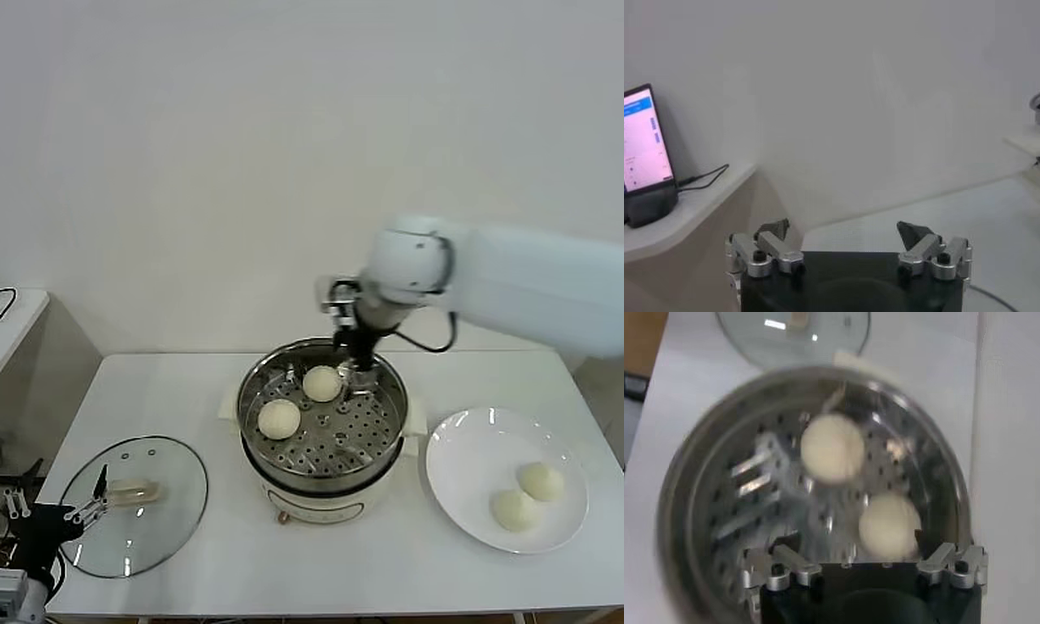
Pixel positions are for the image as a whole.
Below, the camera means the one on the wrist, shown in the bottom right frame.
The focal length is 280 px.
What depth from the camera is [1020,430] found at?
22.28 inches

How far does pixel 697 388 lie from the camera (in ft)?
1.539

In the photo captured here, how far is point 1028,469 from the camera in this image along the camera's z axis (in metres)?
0.552

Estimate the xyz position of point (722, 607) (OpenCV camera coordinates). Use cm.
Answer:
(-11.1, 14.2, 28.5)

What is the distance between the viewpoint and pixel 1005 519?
52.0cm

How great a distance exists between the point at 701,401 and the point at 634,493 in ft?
0.563

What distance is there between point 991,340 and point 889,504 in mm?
509

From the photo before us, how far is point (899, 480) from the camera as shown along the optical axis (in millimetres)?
350

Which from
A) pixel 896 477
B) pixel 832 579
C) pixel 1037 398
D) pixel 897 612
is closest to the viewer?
pixel 897 612

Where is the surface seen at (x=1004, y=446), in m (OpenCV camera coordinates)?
(0.352, -0.044, 0.551)

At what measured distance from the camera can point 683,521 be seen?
0.275m

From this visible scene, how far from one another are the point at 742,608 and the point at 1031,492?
0.568 m

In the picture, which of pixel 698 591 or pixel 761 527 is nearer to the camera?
pixel 698 591

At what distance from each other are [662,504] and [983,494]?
0.526 m

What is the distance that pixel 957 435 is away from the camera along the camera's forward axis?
1.825 feet

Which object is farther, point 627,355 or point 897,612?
point 627,355

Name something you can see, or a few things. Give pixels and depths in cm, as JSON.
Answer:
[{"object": "baozi", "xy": [888, 524], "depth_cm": 30.1}]

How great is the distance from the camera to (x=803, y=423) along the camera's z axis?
0.342 meters
